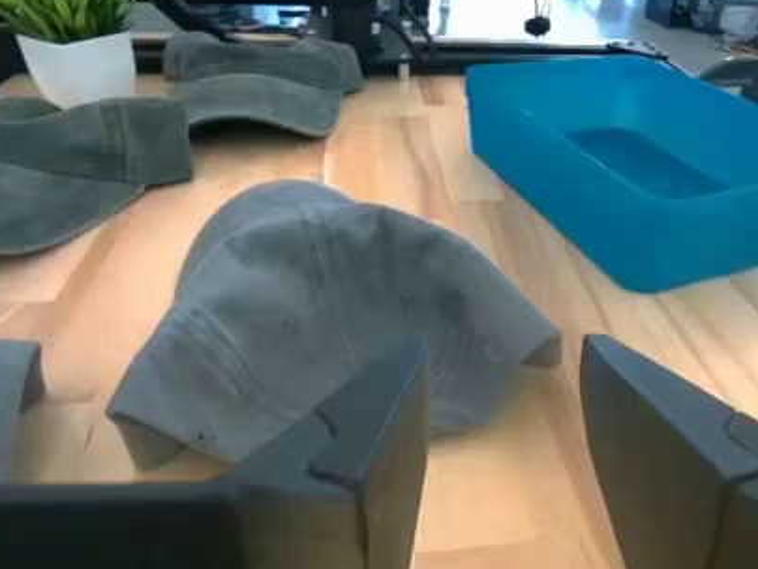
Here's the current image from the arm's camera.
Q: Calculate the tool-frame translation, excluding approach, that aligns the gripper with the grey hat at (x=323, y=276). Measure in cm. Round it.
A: Left by 7 cm / down by 5 cm
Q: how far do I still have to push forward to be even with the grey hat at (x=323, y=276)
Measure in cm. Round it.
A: 15 cm
